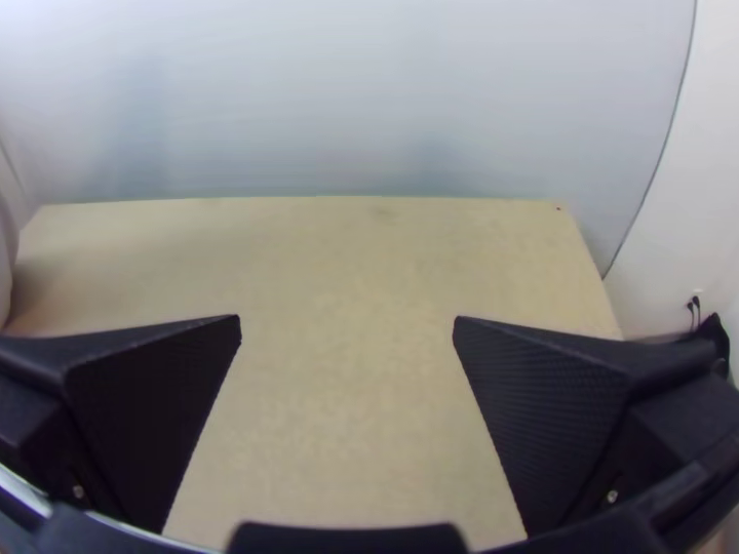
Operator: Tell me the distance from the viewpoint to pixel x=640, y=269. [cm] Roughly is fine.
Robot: about 73 cm
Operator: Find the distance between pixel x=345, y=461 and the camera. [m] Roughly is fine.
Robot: about 0.30 m
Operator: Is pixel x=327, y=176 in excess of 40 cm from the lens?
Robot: yes
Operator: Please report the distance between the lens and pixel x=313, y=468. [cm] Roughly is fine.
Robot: about 30 cm
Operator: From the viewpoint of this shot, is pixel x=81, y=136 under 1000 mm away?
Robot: yes
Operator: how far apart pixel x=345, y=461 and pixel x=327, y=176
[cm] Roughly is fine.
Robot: about 53 cm
